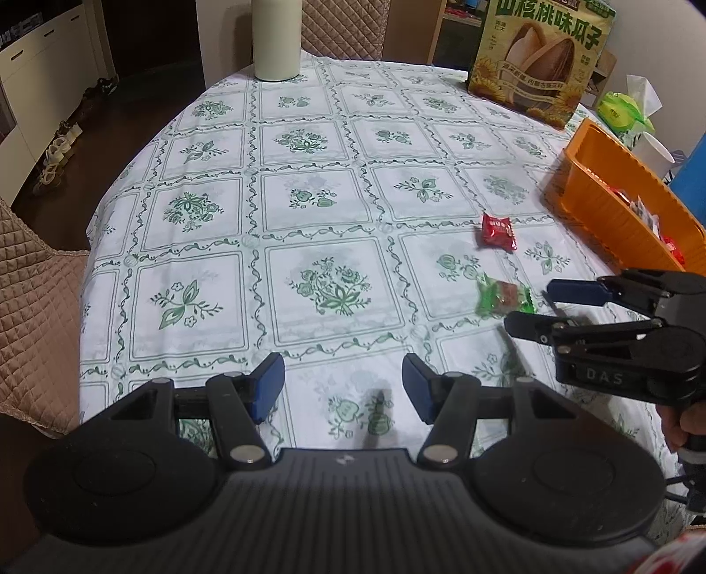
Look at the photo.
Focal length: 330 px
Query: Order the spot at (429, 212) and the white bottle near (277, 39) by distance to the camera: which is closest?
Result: the spot at (429, 212)
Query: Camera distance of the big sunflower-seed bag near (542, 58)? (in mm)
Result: 338mm
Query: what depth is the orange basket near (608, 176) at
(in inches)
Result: 13.9in
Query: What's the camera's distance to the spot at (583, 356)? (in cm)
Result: 13.3cm
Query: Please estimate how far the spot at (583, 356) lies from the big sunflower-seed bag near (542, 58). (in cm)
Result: 45.5cm
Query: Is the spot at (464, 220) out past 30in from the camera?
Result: no
